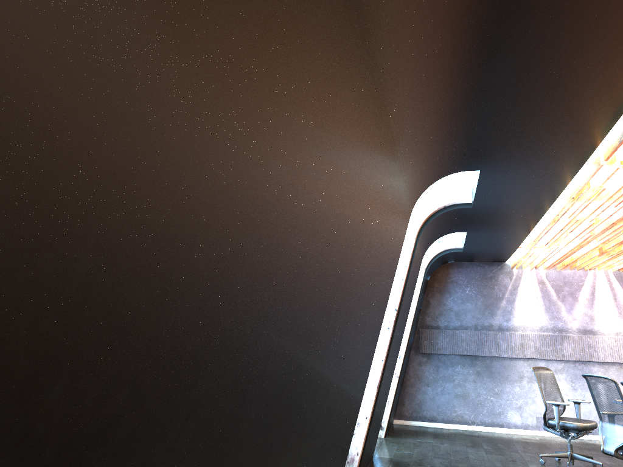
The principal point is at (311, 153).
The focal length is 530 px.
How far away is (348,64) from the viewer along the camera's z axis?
196 cm

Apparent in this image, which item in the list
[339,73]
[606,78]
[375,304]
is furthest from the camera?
[375,304]

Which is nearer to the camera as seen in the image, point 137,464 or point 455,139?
point 137,464

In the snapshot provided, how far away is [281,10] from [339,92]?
2.14 ft

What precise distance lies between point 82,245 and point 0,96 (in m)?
0.28

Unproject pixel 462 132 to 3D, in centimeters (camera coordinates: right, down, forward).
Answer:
(116, -16, 412)

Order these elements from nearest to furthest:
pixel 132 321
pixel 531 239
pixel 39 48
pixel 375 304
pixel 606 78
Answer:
pixel 39 48 → pixel 132 321 → pixel 606 78 → pixel 375 304 → pixel 531 239

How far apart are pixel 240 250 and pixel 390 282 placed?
3471 mm

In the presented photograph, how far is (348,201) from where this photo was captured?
2.46 meters

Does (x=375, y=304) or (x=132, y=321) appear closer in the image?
(x=132, y=321)

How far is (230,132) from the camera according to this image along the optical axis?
47.1 inches

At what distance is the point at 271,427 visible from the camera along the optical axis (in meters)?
2.04

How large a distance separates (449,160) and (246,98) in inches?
146

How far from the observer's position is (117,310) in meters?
0.94

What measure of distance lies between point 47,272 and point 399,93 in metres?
2.38

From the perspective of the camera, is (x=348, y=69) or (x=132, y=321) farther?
(x=348, y=69)

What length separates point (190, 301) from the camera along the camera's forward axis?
119cm

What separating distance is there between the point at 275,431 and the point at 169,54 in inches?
69.2

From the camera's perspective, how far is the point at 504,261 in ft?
34.6

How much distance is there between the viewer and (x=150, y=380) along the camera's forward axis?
1100mm

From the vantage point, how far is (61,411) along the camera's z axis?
86 centimetres

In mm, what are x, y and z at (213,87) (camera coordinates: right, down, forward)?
(-199, -134, 1085)

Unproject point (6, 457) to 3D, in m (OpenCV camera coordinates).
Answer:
(-0.44, 0.43, 0.76)
